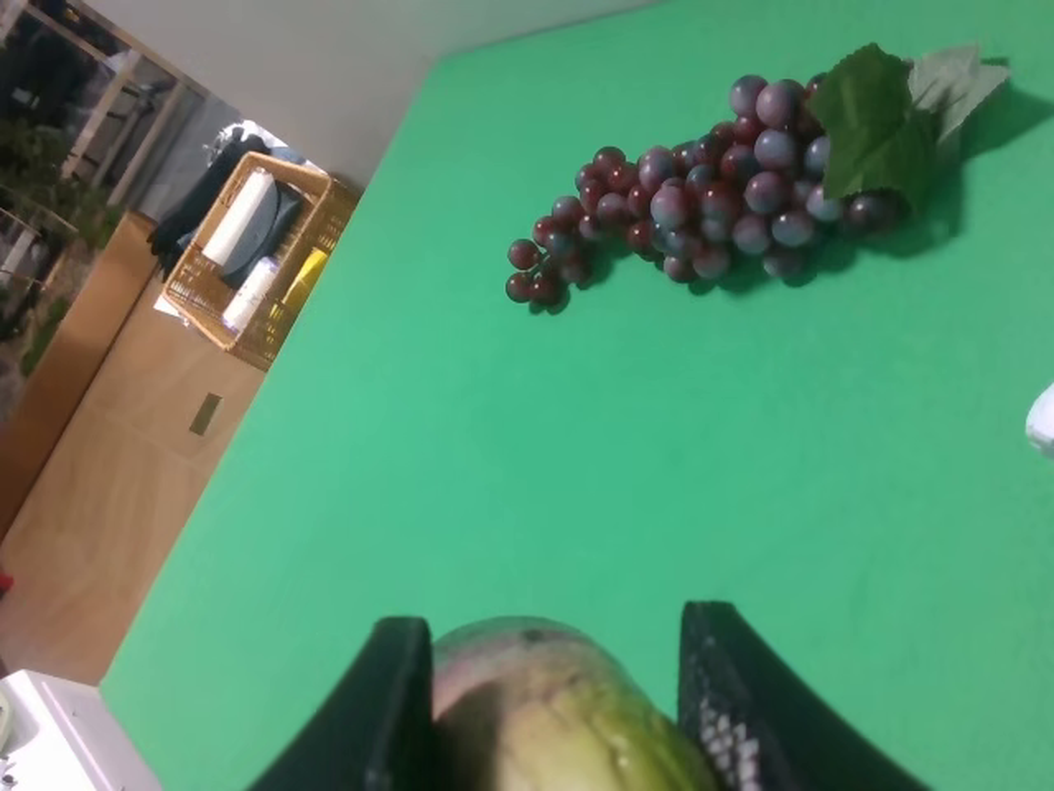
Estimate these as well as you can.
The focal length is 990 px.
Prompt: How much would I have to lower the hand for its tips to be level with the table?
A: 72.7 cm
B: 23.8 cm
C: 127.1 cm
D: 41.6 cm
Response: B

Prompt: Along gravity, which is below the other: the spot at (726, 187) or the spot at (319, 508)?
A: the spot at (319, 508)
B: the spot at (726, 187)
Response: A

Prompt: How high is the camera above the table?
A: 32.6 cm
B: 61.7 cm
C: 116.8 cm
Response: A

